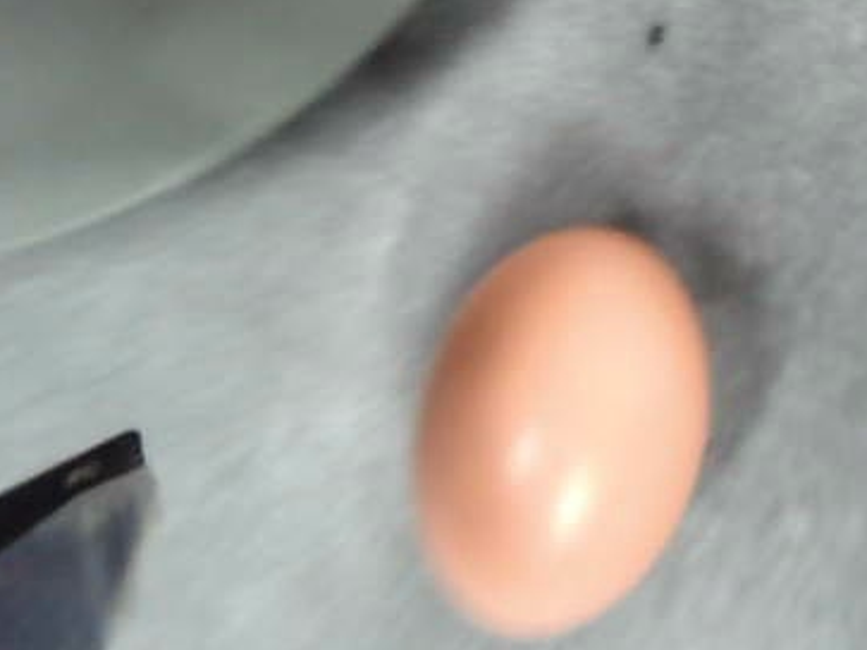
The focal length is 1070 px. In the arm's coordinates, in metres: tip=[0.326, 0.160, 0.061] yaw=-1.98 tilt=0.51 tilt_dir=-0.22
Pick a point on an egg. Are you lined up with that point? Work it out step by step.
Egg: at (562, 436)
Going straight down, the gripper lands at: (541, 452)
Offset right in the image ≈ 0.003 m
Offset up in the image ≈ 0.003 m
Image right, in the arm's axes = (cos(yaw), sin(yaw)) = (cos(-1.98), sin(-1.98)) = (-0.398, -0.917)
Image up, in the arm's axes = (-sin(yaw), cos(yaw)) = (0.917, -0.398)
Move = offset right × image right + offset up × image up = 0.003 × (-0.398, -0.917) + 0.003 × (0.917, -0.398) = (0.002, -0.004) m
New position = tip + move = (0.326, 0.160) + (0.002, -0.004) = (0.328, 0.156) m
Length of the move = √(0.002² + (-0.004)²) = 0.004 m
Lined up (within 0.02 m)? 0.004 < 0.02, so yes
